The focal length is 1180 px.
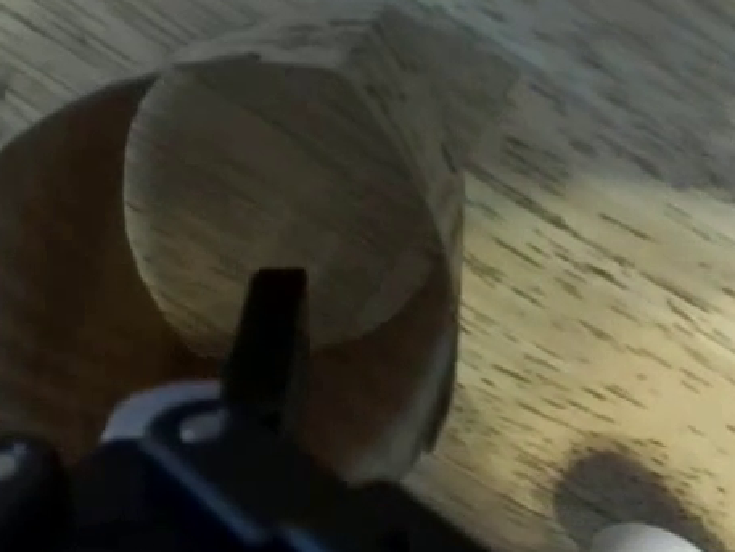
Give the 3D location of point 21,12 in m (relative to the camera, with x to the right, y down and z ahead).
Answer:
(-0.062, -0.047, 0.210)

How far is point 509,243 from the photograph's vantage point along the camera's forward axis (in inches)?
8.26

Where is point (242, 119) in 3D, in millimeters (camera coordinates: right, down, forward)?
(-23, -28, 211)

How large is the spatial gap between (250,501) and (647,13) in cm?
11.7

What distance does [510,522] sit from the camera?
0.235 meters

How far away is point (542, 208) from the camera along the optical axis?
8.10 inches

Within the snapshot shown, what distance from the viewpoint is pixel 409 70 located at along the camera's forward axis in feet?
0.656

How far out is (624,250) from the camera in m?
0.206

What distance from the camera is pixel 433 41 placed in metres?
0.197

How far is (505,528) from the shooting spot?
23.5cm

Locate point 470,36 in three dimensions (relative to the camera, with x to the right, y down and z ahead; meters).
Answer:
(0.017, -0.040, 0.195)

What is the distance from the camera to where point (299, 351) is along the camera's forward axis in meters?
0.143

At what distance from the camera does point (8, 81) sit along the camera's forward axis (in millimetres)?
216

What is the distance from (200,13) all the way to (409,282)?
0.201ft

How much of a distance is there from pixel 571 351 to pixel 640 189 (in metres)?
0.034
